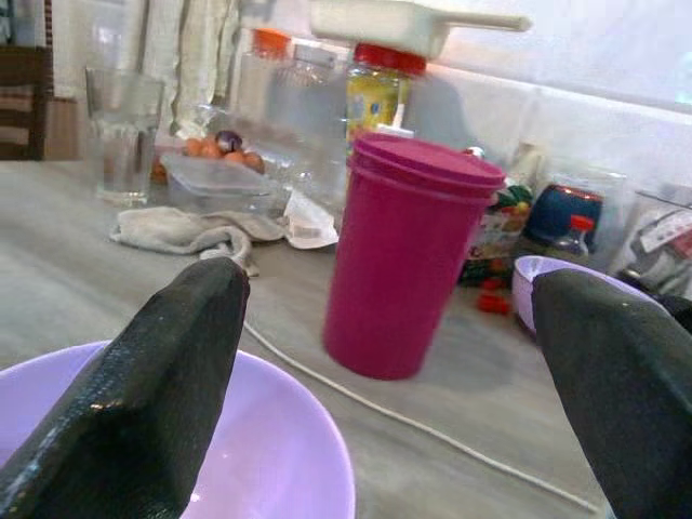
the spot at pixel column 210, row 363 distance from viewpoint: 7.5 centimeters
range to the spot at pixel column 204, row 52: 82.9 centimeters
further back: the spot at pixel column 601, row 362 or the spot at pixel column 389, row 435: the spot at pixel column 389, row 435
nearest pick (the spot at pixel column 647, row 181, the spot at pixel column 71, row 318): the spot at pixel column 71, row 318
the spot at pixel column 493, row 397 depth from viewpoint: 33.2 centimeters
